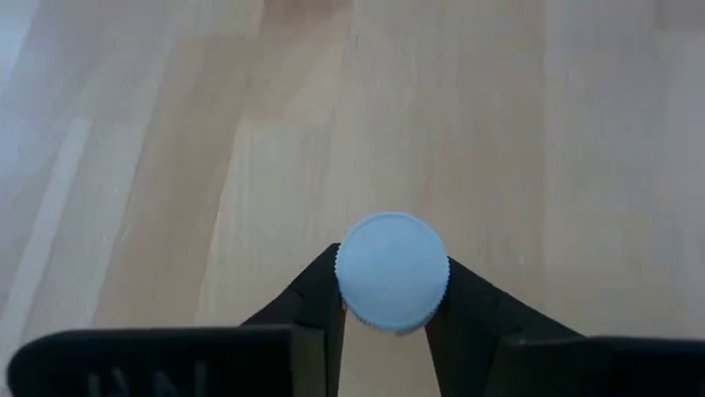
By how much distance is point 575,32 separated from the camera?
16.6 centimetres

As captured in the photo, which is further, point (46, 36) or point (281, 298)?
point (46, 36)

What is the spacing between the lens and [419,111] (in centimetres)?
16.5

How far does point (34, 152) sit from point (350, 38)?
17.7 cm

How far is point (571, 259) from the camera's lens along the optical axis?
0.461 ft

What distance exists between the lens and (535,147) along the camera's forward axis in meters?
0.154

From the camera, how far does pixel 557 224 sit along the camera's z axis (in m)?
0.145

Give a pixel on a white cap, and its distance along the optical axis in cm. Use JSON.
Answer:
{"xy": [391, 270], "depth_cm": 8.3}

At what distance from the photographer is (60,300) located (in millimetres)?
164

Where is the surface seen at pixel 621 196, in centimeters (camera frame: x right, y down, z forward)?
(10.9, -0.2, 14.4)

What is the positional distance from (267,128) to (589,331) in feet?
0.529

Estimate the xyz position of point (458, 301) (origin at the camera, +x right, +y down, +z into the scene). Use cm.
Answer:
(2.2, 2.1, 7.4)

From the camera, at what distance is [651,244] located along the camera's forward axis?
0.453ft

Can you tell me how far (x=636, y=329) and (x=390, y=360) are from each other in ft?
0.303

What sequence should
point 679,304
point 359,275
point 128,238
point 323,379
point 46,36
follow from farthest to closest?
point 46,36 → point 128,238 → point 679,304 → point 359,275 → point 323,379

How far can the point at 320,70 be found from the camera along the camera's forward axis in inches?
7.00

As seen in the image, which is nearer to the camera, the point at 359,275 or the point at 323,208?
the point at 359,275

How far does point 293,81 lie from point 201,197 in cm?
7.3
